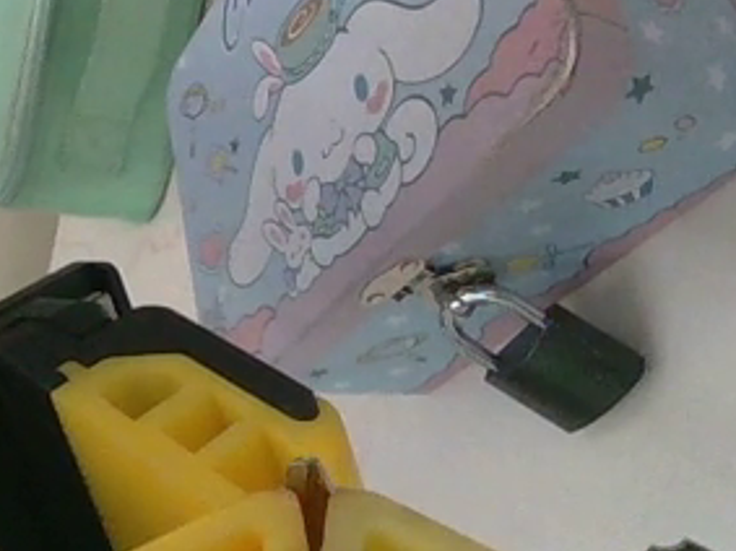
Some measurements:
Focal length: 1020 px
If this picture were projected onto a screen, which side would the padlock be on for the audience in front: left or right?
right
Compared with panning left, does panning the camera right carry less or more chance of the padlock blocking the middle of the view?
more
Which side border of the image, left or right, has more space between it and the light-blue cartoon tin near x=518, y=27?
left
